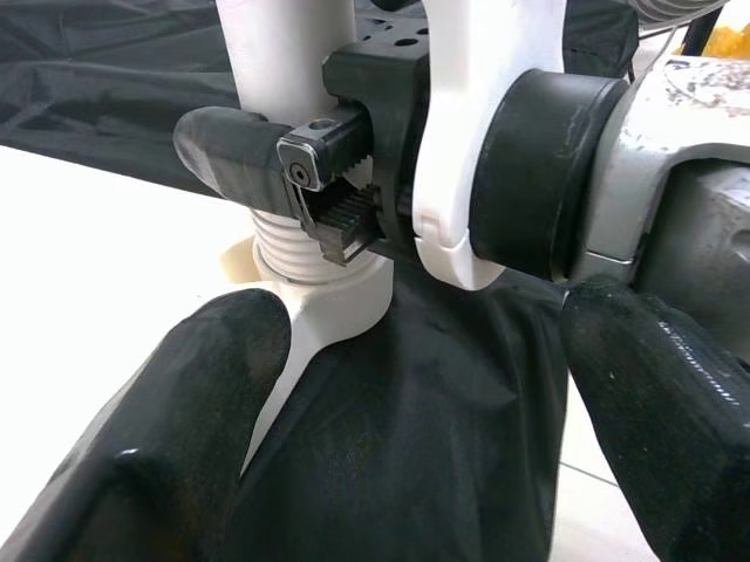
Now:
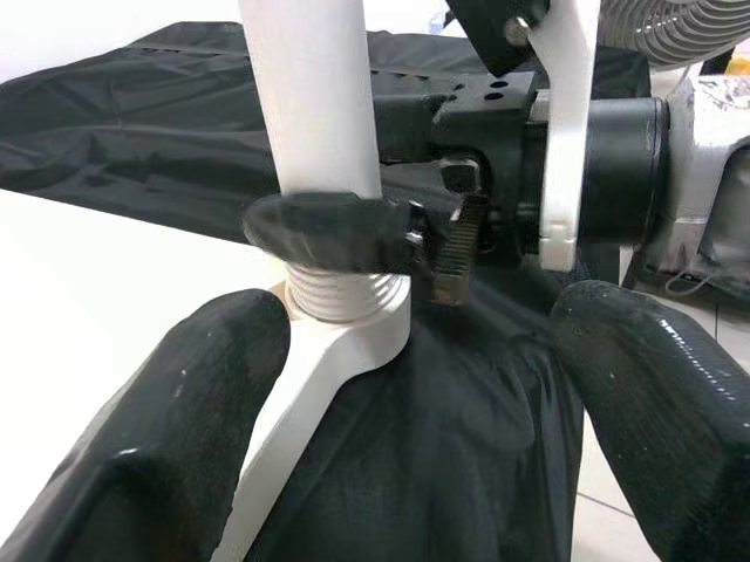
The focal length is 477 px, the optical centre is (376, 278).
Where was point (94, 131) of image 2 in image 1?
[38, 67]
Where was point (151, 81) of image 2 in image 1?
[105, 18]
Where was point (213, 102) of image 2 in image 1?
[175, 43]
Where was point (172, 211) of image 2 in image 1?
[127, 156]
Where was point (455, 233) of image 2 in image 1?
moved
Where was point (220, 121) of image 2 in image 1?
[182, 62]
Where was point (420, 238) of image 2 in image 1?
moved
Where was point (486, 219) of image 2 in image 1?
moved
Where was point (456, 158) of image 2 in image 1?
moved
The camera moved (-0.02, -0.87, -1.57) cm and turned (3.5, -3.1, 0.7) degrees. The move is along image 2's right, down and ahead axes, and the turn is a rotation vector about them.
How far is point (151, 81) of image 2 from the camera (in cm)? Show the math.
Match in image 1: (105, 18)
Lens distortion: small
With the camera's turn undone = (105, 18) rotated by (-3.5, 3.1, -0.7) degrees = (143, 64)
Shift in y = 64 − 81 = -17 px
Pixels from centre = 64 − 278 = -214 px
Depth = (focal length × move down − pixels from centre × move ahead) ÷ shift = (477 × (-0.87) − (-214) × (-1.57)) ÷ (-17) = (-414.99 − 335.98) ÷ (-17) = -750.97 ÷ (-17) = 44.2 cm
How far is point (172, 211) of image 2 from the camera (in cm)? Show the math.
Match in image 1: (127, 156)
Lens distortion: small
With the camera's turn undone = (127, 156) rotated by (-3.5, 3.1, -0.7) degrees = (161, 192)
Shift in y = 192 − 211 = -19 px
Pixels from centre = 192 − 278 = -86 px
Depth = (focal length × move down − pixels from centre × move ahead) ÷ shift = (477 × (-0.87) − (-86) × (-1.57)) ÷ (-19) = (-414.99 − 135.02) ÷ (-19) = -550.01 ÷ (-19) = 28.9 cm
